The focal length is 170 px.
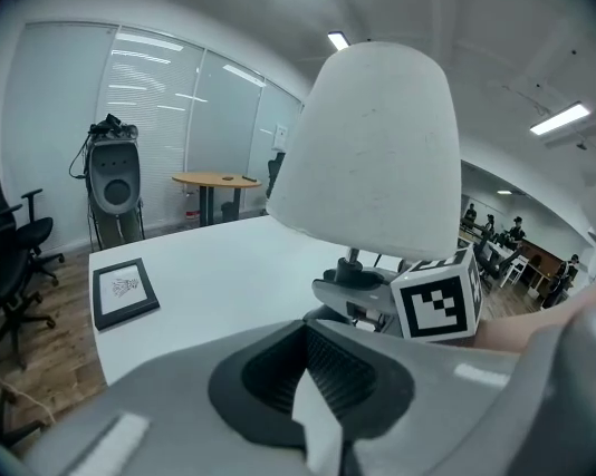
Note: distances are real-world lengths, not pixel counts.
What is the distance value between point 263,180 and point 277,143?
29.20 inches

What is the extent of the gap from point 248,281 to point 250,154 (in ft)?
8.947

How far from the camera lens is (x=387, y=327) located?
0.473ft

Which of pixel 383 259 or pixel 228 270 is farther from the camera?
pixel 383 259

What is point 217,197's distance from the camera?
2276 mm

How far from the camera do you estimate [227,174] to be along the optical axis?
6.537 ft

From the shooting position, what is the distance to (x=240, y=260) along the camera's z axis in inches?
15.80

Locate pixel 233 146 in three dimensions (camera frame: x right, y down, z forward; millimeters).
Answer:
(-961, -1366, 2253)

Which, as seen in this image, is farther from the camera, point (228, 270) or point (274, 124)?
point (274, 124)

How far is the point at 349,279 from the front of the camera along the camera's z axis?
219 mm

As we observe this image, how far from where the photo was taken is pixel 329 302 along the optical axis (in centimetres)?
20.2

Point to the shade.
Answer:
(367, 151)

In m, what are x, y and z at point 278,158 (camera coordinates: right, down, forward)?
(-0.293, -1.180, 2.363)

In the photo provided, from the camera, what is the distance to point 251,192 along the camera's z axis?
2.872 meters

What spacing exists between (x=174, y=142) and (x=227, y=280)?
2196 millimetres

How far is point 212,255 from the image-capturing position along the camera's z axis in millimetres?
388

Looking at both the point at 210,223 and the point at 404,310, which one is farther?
the point at 210,223

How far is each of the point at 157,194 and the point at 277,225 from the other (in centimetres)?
196.4
